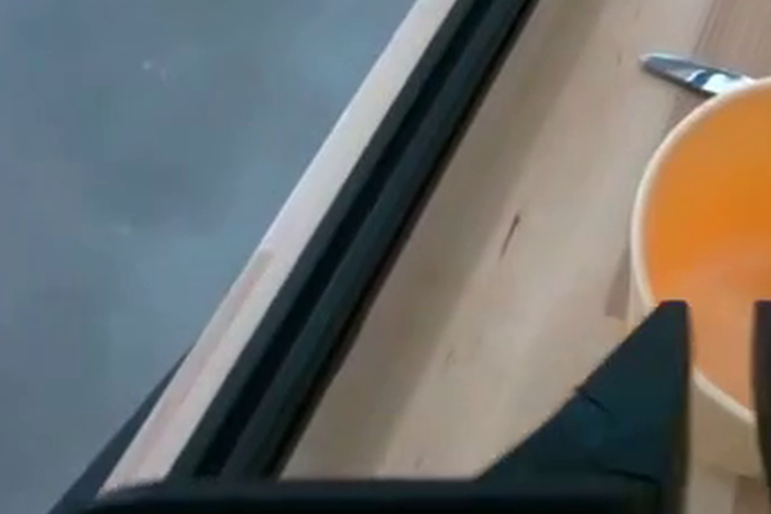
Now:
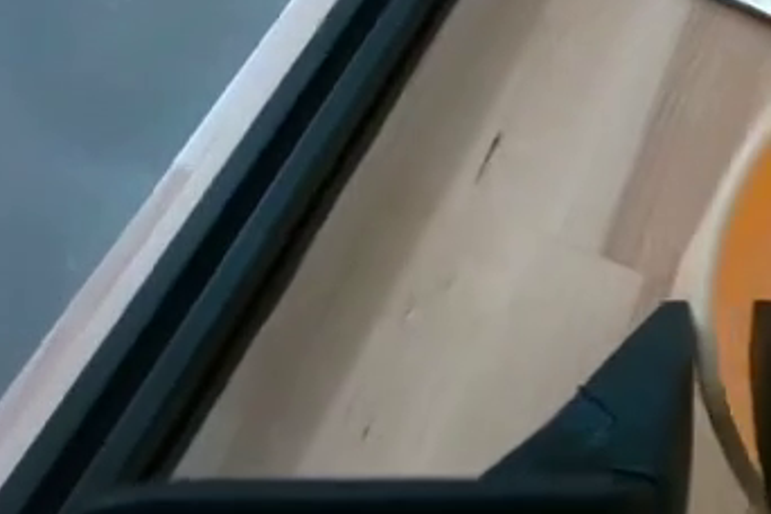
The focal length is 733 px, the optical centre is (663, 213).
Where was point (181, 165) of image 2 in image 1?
[264, 250]
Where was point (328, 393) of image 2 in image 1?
[385, 430]
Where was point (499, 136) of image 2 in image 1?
[518, 216]
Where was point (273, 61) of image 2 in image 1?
[337, 162]
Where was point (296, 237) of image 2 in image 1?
[358, 304]
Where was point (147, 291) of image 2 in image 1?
[246, 351]
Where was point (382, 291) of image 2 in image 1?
[427, 346]
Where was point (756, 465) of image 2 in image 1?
on the gripper
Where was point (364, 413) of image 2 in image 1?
[415, 445]
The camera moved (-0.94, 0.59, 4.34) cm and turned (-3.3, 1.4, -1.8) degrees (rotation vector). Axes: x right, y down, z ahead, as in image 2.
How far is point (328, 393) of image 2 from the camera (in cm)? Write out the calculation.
Match in image 1: (385, 430)
Lens distortion: small
Corrected for the turn = (385, 430) rotated by (3.3, -1.4, 1.8) degrees = (363, 378)
Disparity in x = 363 - 328 = 35 px
Pixels from centre = 363 - 663 = -300 px
Depth = (focal length · move right - pixels from centre · move ahead) / disparity = (733 · (-0.94) - (-300) · 4.34) / 35 = (-689.02 - (-1302)) / 35 = 612.98 / 35 = 17.5 cm
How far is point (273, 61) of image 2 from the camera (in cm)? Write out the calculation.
Match in image 1: (337, 162)
Lens distortion: small
Corrected for the turn = (337, 162) rotated by (3.3, -1.4, 1.8) degrees = (316, 108)
Disparity in y = 108 - 61 = 47 px
Pixels from centre = 108 - 213 = -105 px
Depth = (focal length · move down - pixels from centre · move ahead) / disparity = (733 · 0.59 - (-105) · 4.34) / 47 = (432.47 - (-455.7)) / 47 = 888.17 / 47 = 18.9 cm
